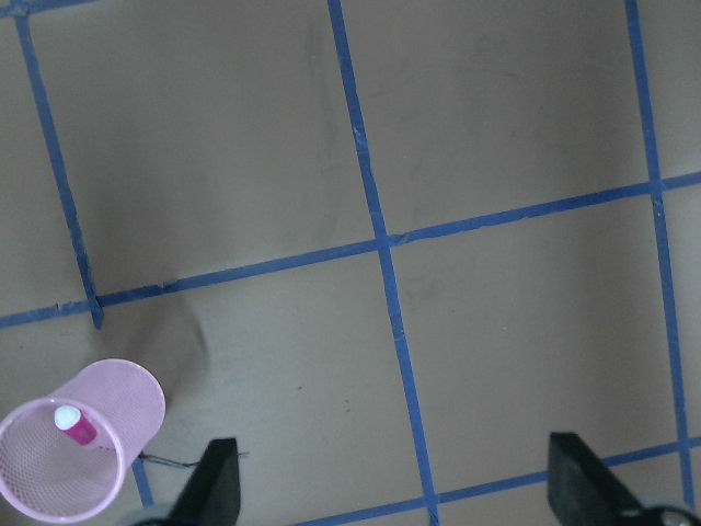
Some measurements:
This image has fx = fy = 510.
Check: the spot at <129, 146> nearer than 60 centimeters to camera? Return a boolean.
true
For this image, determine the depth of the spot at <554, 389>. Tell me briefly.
45 centimeters.
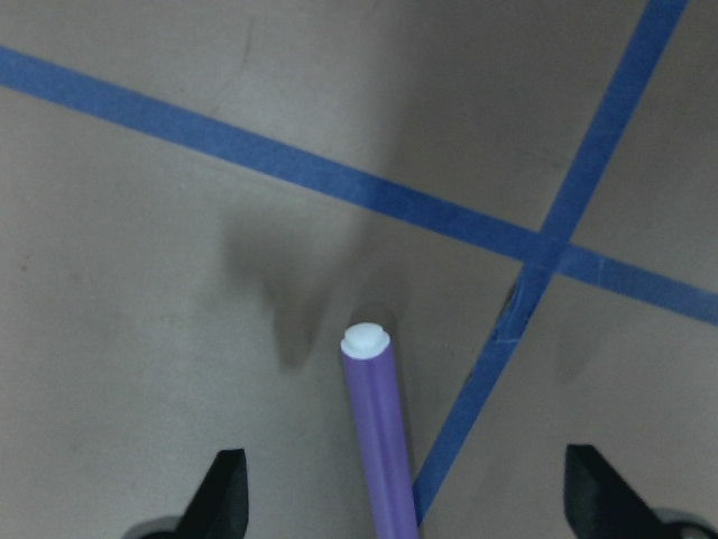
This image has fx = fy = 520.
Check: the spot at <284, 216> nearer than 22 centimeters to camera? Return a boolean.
true
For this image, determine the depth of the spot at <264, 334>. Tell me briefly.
17 centimeters.
